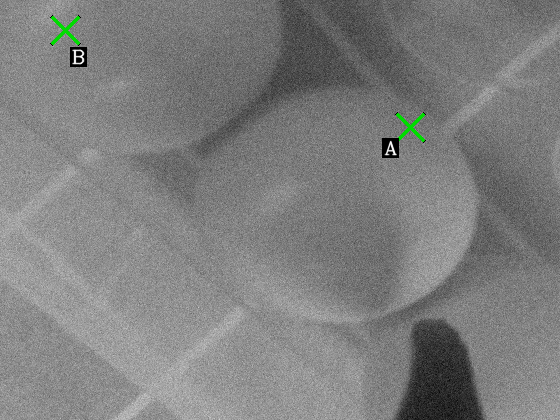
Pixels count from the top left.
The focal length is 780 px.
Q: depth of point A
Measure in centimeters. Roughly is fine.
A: 13
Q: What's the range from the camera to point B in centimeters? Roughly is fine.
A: 13
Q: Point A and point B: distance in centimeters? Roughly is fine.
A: 6
